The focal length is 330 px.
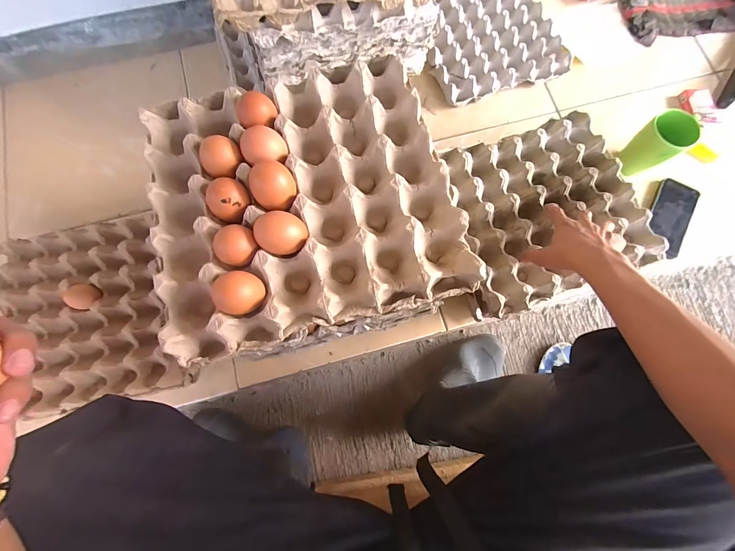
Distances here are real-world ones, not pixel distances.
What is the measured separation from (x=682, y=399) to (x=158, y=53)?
112.3 centimetres

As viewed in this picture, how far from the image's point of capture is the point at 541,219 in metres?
0.554

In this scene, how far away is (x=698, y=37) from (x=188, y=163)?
3.875ft

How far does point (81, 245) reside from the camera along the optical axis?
0.615 m

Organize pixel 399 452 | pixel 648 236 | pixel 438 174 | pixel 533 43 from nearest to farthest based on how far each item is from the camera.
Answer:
pixel 438 174, pixel 648 236, pixel 399 452, pixel 533 43

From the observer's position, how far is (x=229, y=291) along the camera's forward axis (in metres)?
0.303

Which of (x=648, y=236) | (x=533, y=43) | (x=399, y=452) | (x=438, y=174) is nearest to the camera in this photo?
(x=438, y=174)

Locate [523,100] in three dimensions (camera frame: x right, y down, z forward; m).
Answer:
(0.362, -0.405, 0.760)

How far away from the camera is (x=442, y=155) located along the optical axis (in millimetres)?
582

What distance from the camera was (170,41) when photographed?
770 millimetres

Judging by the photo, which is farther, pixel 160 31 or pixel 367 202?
pixel 160 31

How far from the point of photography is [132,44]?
0.764m

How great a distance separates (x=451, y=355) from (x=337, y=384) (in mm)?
258

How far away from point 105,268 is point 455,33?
2.898 ft

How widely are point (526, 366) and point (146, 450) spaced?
69.1 centimetres

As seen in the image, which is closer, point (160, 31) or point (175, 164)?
point (175, 164)

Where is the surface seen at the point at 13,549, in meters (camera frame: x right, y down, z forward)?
(-0.222, 0.172, 0.206)

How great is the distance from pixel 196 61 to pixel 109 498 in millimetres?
880

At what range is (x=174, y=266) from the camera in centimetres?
33.8

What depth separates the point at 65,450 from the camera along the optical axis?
0.287 metres

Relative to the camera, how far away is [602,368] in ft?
1.197

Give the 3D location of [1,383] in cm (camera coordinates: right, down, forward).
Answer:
(-20.6, 6.1, 18.5)
